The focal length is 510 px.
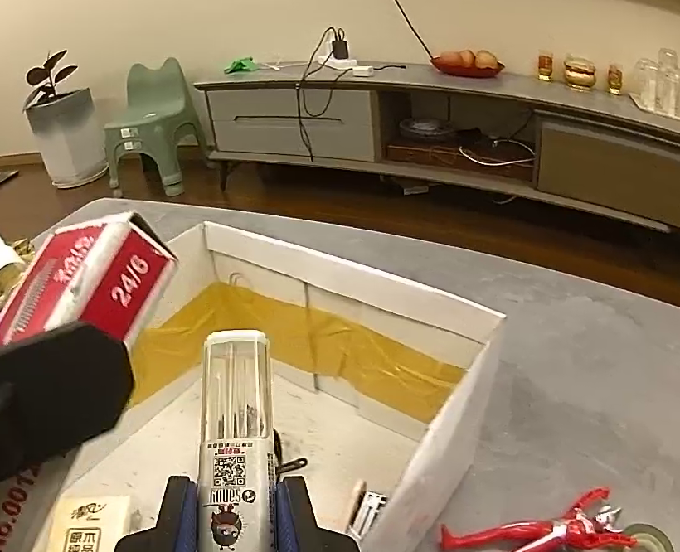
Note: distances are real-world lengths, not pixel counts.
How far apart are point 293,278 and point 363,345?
6.1cm

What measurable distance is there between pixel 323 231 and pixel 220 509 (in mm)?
504

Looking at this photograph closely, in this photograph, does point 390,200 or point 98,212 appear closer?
point 98,212

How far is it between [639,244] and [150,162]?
193.9 cm

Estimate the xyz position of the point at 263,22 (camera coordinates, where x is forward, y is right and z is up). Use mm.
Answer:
(1763, -240, 970)

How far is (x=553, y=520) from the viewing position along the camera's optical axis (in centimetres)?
25.9

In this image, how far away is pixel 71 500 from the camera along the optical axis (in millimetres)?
259

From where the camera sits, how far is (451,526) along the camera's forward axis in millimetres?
276

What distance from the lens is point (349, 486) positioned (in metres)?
0.300

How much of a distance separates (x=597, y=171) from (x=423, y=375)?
123.1 centimetres

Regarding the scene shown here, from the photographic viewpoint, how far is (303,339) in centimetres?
35.0

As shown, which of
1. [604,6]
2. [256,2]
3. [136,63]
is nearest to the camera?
[604,6]

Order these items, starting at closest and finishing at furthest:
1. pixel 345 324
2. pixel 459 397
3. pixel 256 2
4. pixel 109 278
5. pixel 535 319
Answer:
pixel 109 278
pixel 459 397
pixel 345 324
pixel 535 319
pixel 256 2

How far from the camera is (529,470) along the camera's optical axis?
30.8 cm

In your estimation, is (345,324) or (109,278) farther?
(345,324)

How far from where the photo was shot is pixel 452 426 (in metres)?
0.206

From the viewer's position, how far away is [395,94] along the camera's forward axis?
5.158ft

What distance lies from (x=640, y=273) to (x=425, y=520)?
1.368 metres

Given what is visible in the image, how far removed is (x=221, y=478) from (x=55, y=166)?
247.9 centimetres

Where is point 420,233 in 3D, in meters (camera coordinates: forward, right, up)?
(1.535, 0.246, 0.132)

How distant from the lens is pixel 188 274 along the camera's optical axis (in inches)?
13.88

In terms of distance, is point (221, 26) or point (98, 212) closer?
point (98, 212)

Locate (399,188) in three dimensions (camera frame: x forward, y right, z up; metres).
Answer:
(1.796, 0.215, 0.311)
